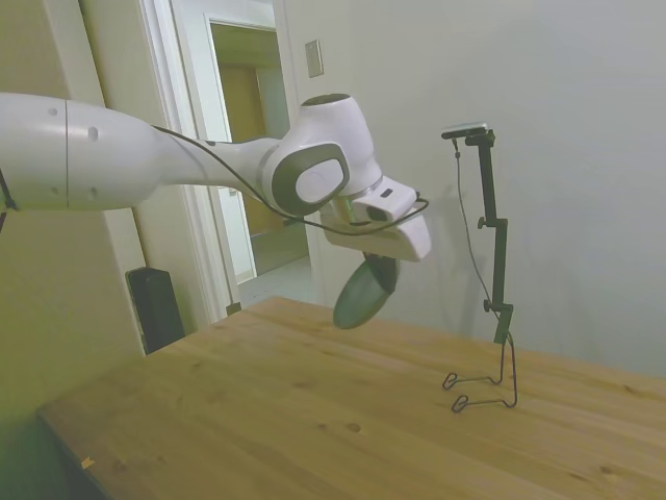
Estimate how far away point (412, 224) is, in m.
0.58
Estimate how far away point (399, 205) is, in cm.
57.0
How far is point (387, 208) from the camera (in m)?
0.57
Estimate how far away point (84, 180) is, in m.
0.39
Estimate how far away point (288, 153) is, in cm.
51.4
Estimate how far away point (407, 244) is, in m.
0.60
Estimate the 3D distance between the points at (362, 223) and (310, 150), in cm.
15.5
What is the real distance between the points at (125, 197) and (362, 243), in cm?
36.4
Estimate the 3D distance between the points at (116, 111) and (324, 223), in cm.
37.0
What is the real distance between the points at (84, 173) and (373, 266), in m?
0.45
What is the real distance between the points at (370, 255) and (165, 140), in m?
0.36
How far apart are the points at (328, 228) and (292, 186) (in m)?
0.21
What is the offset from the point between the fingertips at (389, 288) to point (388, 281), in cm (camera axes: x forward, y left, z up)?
-2.9, 0.6, 1.3
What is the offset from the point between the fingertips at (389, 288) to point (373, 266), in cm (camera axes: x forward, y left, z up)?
-2.7, 3.2, 4.0
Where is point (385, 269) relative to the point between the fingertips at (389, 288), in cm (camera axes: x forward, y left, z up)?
-4.5, 1.3, 3.6
